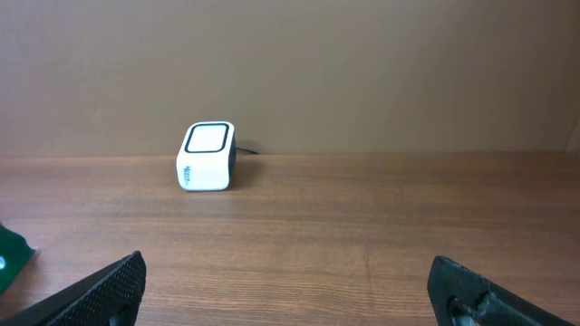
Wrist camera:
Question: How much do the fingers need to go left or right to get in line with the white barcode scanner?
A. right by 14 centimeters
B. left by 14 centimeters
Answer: B

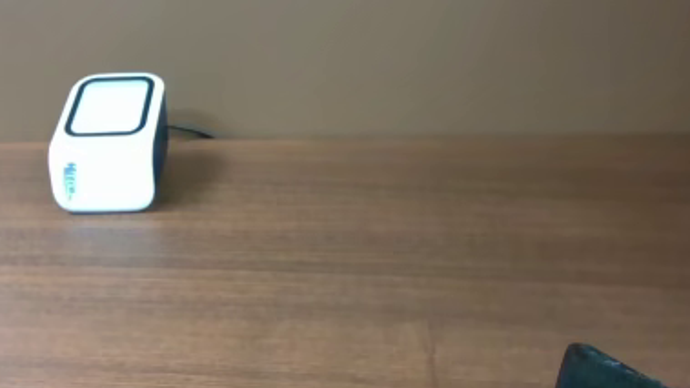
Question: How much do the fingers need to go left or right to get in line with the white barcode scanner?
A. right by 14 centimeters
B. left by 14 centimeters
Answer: B

